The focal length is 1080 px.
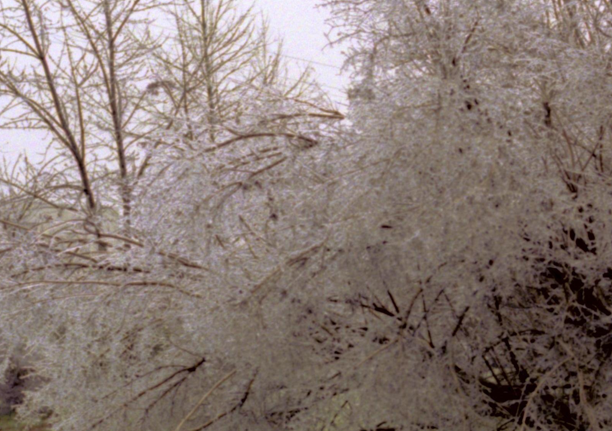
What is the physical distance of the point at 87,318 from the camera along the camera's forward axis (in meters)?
8.62

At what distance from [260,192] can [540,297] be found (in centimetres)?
219

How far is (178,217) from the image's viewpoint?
7870 mm

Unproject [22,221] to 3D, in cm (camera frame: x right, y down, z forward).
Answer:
(-440, 10, 1730)

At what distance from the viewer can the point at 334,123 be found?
7.79m

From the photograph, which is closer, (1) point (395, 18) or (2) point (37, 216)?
(1) point (395, 18)

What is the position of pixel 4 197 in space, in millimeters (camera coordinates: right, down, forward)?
(-5848, -330, 21676)

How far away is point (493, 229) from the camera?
6.52 m

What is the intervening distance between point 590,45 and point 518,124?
4.25 feet

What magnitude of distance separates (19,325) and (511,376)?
13.1ft

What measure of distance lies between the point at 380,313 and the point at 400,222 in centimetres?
131

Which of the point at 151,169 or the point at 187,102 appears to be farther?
the point at 187,102

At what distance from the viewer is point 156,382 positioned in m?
8.70

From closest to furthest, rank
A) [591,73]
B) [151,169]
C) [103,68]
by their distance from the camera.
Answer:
[591,73]
[151,169]
[103,68]

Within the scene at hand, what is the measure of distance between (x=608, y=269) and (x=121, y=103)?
11879 millimetres

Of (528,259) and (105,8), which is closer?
(528,259)

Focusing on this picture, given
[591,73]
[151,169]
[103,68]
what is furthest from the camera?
[103,68]

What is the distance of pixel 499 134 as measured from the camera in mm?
6436

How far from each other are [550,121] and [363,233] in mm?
1492

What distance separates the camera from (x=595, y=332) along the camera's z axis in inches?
309

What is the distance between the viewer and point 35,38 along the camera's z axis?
701 inches

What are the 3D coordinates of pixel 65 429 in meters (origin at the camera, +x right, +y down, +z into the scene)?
(-2.01, 1.80, 9.21)

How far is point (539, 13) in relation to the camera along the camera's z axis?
7423 mm
